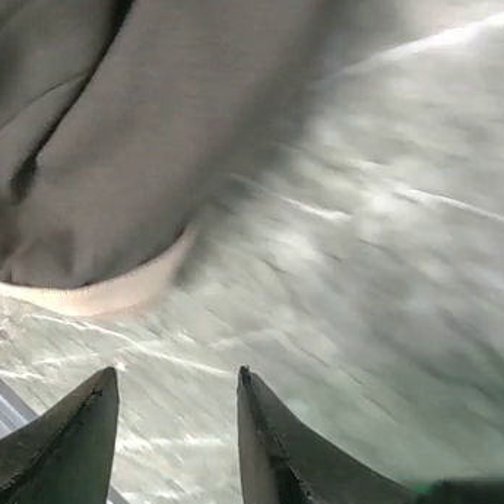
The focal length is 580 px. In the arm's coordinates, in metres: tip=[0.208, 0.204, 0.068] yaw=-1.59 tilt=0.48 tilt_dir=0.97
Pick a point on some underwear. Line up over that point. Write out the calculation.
Underwear: at (38, 111)
Spot straight below the gripper: (254, 271)
Offset right in the image ≈ -0.052 m
Offset up in the image ≈ 0.056 m
Image right, in the arm's axes = (cos(yaw), sin(yaw)) = (cos(-1.59), sin(-1.59)) = (-0.019, -1.000)
Image up, in the arm's axes = (-sin(yaw), cos(yaw)) = (1.000, -0.019)
Move = offset right × image right + offset up × image up = -0.052 × (-0.019, -1.000) + 0.056 × (1.000, -0.019) = (0.057, 0.051) m
Goal = tip + move = (0.208, 0.204) + (0.057, 0.051) = (0.265, 0.255) m
Distance to move = √(0.057² + 0.051²) = 0.076 m
Lined up already (within 0.02 m)? 0.076 ≥ 0.02, so no
